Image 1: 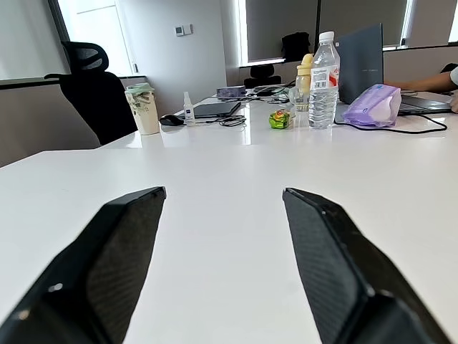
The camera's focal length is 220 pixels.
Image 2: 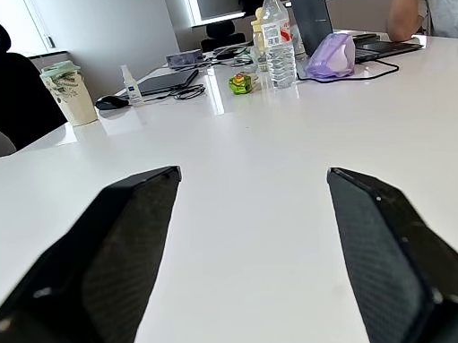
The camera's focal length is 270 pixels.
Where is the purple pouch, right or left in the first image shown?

right

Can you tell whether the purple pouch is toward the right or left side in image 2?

right

